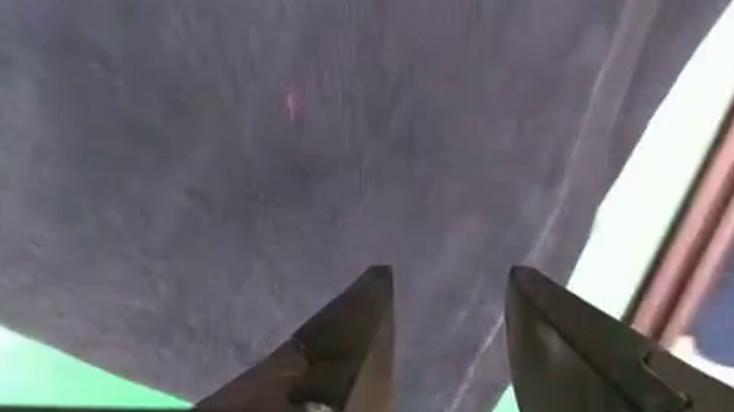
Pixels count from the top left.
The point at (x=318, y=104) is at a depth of 0.157 m.
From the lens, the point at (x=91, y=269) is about 0.154 m away.
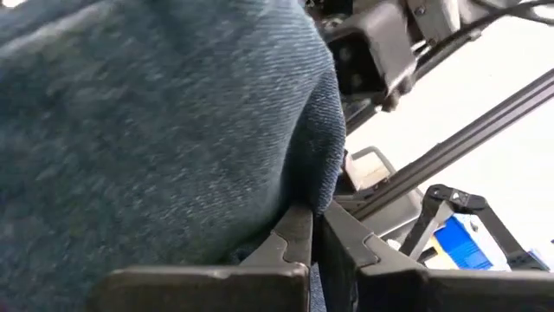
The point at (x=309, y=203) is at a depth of 0.094 m.
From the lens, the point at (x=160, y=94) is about 0.078 m away.
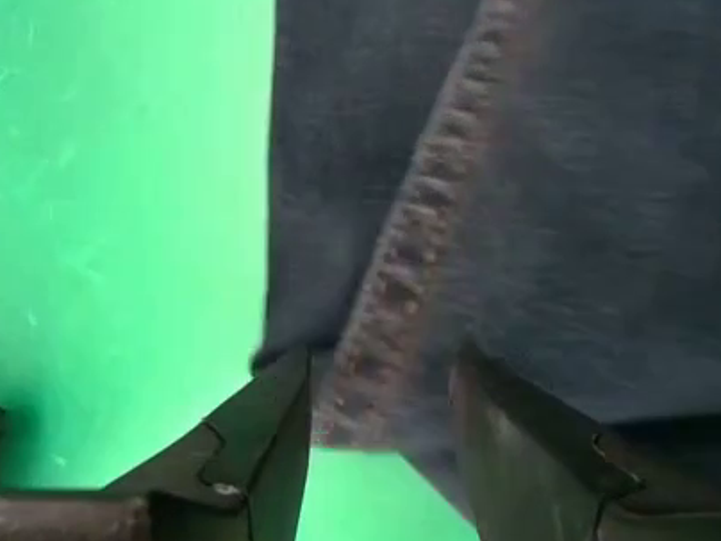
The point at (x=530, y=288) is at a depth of 0.148 m.
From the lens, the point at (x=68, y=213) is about 0.191 m away.
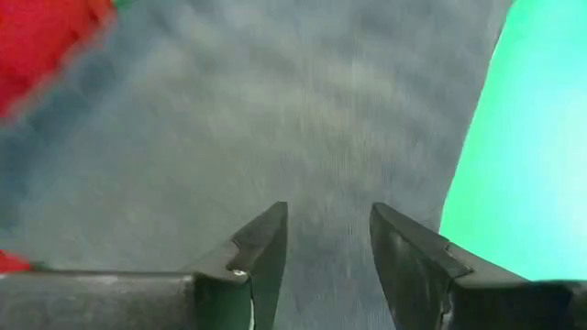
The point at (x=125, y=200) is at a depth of 0.186 m.
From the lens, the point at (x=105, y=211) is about 0.182 m away.
